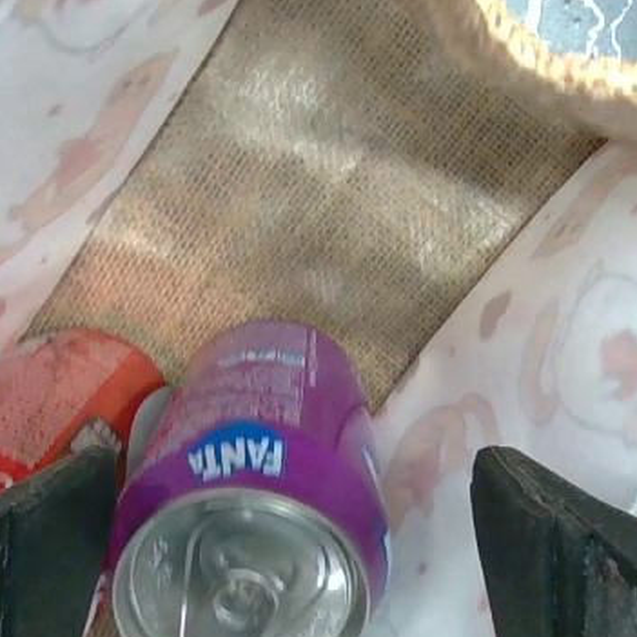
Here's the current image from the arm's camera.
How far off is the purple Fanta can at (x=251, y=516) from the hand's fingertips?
About 1.5 cm.
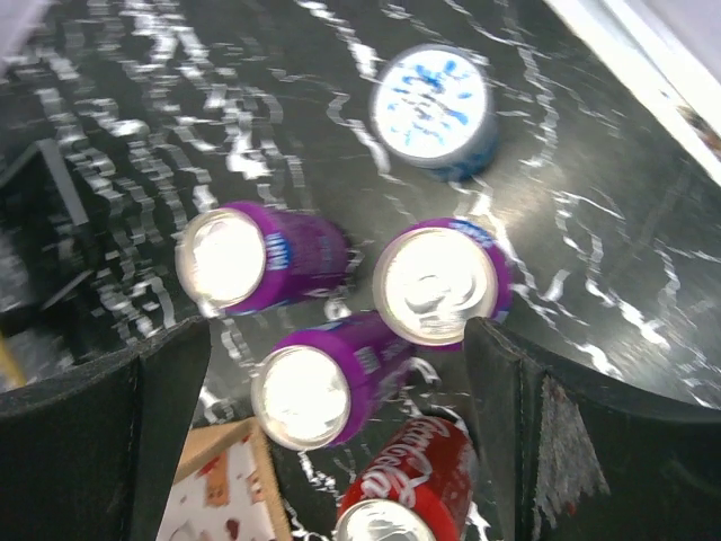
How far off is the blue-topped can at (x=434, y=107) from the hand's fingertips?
About 15.0 cm.
